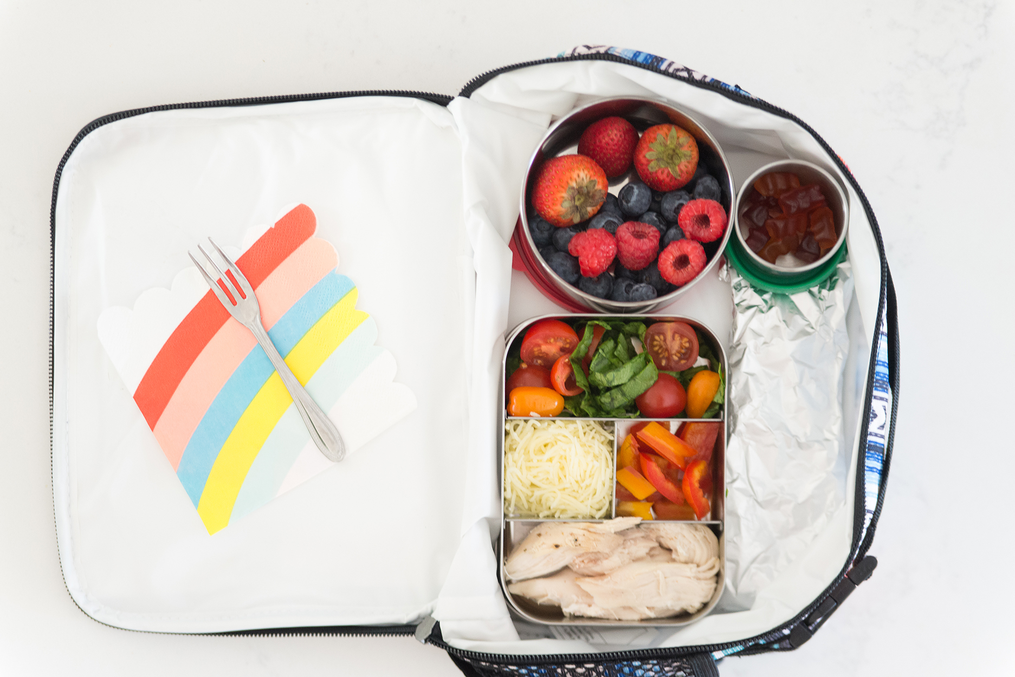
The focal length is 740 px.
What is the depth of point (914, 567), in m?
0.45
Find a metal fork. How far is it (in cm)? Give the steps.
Pixel: (252, 321)
Edges: (199, 246), (341, 459)
Apparent size = sqrt((341 - 199)^2 + (459 - 246)^2) = 256 px
Actual size ≈ 14.4 cm
Distance = focal length * actual size / apparent size = 740 * 14.4 / 256 = 41.6 cm
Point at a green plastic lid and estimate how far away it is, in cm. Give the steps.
Pixel: (781, 281)
Edges: (726, 257), (831, 274)
Apparent size = sqrt((831 - 726)^2 + (274 - 257)^2) = 106 px
Actual size ≈ 6.0 cm
Distance = focal length * actual size / apparent size = 740 * 6.0 / 106 = 41.9 cm
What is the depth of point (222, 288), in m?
0.42
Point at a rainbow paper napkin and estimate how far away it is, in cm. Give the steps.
Pixel: (239, 378)
Edges: (159, 440), (354, 299)
Apparent size = sqrt((354 - 159)^2 + (440 - 299)^2) = 241 px
Actual size ≈ 13.7 cm
Distance = focal length * actual size / apparent size = 740 * 13.7 / 241 = 42.1 cm
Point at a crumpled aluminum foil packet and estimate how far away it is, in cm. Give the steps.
Pixel: (782, 425)
Edges: (748, 608), (803, 291)
Apparent size = sqrt((803 - 748)^2 + (608 - 291)^2) = 322 px
Actual size ≈ 18.3 cm
Distance = focal length * actual size / apparent size = 740 * 18.3 / 322 = 42.1 cm
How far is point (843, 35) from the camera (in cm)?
45.7
